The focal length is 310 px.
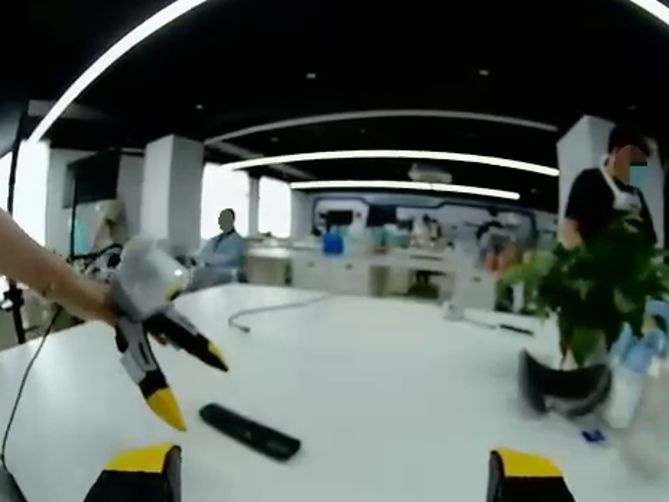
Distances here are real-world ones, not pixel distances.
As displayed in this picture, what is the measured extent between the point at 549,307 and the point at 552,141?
13.833 ft

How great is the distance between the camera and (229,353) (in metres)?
0.565

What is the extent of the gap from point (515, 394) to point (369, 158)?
5097 millimetres

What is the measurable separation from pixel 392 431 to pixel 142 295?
13.32 inches

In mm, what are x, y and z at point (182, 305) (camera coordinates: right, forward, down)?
(-506, 918, 167)

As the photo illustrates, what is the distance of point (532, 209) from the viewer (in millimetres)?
4667

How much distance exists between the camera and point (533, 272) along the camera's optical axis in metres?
0.502

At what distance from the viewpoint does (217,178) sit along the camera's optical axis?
484.4cm

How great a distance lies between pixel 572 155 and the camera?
8.226 ft

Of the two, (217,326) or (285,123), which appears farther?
(285,123)

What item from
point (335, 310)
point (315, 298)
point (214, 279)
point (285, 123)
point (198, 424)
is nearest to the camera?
point (198, 424)

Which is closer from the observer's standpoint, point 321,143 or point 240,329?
point 240,329

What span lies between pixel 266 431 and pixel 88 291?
26.2 centimetres

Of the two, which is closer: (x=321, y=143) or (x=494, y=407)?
(x=494, y=407)

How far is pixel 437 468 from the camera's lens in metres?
0.261

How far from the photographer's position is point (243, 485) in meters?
0.226

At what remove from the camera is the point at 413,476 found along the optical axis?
0.249 meters

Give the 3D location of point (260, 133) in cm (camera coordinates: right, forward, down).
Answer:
(-106.7, 422.7, -177.1)

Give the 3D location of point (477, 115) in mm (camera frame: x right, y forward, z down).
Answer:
(1664, 3106, -1684)

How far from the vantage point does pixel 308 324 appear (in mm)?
792

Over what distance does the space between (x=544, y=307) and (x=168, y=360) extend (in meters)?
0.708

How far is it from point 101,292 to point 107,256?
85.54 inches

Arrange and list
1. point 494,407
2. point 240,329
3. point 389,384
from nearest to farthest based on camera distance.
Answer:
point 494,407 < point 389,384 < point 240,329
